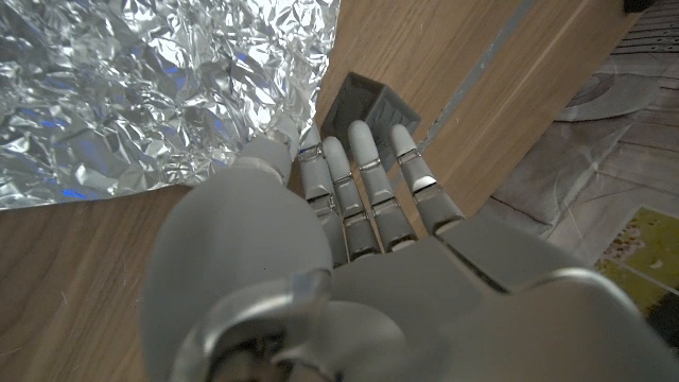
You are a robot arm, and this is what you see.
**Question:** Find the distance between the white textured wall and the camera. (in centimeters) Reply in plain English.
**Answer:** No white textured wall in view, so I can't say.

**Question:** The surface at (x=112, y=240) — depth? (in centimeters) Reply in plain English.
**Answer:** Approximately 18.6 centimeters.

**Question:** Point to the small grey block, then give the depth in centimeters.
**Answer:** (x=365, y=106), 18.1 centimeters

